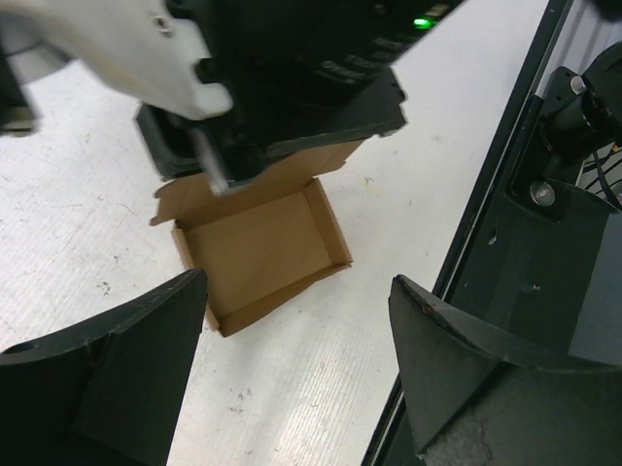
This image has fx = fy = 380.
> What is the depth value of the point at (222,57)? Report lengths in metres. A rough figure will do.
The point at (222,57) appears at a camera distance of 0.10 metres.
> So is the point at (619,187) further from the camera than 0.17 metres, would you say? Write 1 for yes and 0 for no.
1
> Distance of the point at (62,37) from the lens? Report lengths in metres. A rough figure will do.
The point at (62,37) has a depth from the camera of 0.08 metres.
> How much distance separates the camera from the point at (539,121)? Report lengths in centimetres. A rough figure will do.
The point at (539,121) has a depth from the camera of 43 centimetres.
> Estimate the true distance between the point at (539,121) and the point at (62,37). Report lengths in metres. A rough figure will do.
The 3D distance between the point at (539,121) and the point at (62,37) comes to 0.48 metres.
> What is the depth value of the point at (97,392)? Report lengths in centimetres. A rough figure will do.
Along the camera's viewing axis, the point at (97,392) is 8 centimetres out.
